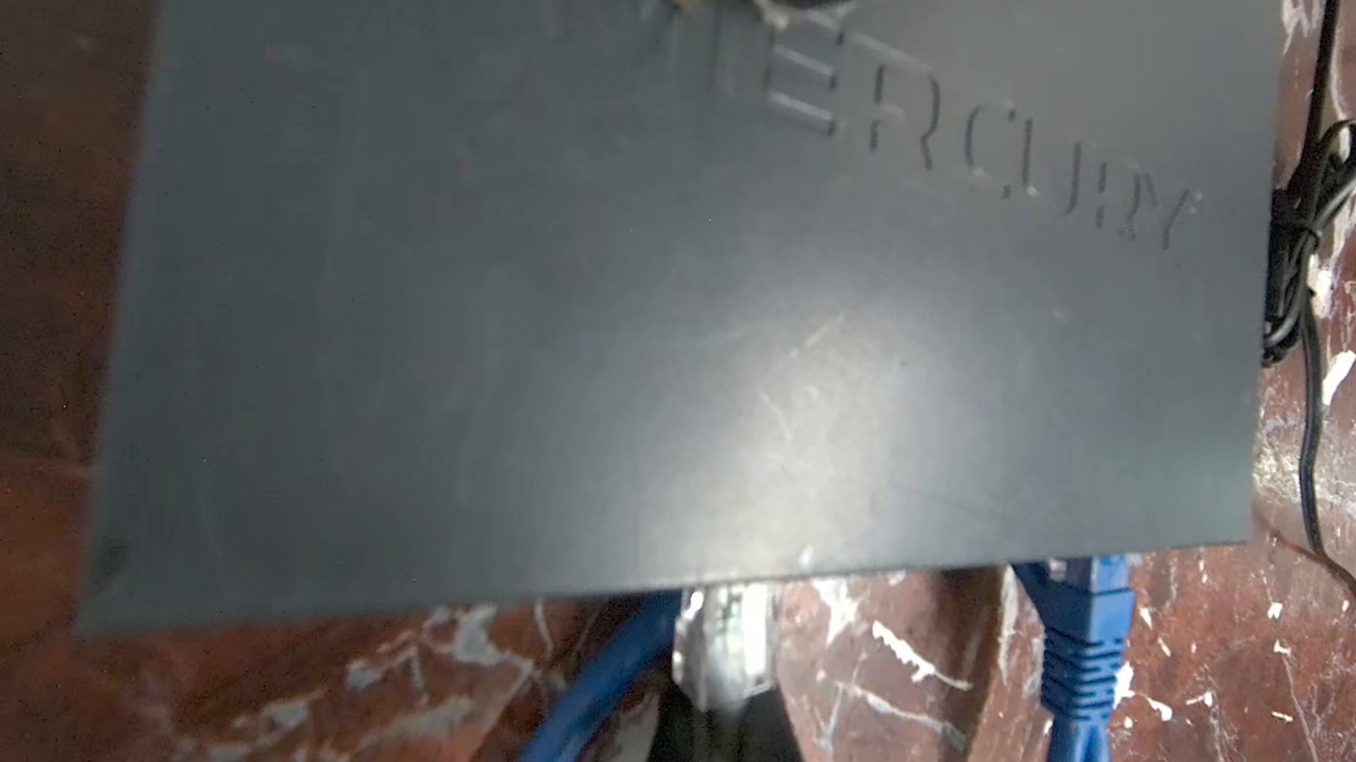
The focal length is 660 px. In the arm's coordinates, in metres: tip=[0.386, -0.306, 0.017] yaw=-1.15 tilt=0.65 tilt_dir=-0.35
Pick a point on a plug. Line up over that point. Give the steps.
Plug: at (724, 629)
Spot straight below the gripper: (703, 697)
Error right in the image ≈ -0.005 m, after correcting for the viewing angle (in raw pixels, the point is right of the landing spot)
Error up in the image ≈ 0.018 m
Image right, in the arm's axes = (cos(yaw), sin(yaw)) = (cos(-1.15), sin(-1.15)) = (0.408, -0.913)
Image up, in the arm's axes = (-sin(yaw), cos(yaw)) = (0.913, 0.408)
Move = error right · image right + error up · image up = -0.005 · (0.408, -0.913) + 0.018 · (0.913, 0.408) = (0.014, 0.012) m
Target = tip + move = (0.386, -0.306) + (0.014, 0.012) = (0.400, -0.294) m
Length of the move = √(0.014² + 0.012²) = 0.018 m
Lined up to begin with (within 0.02 m)? 0.018 < 0.02, so yes
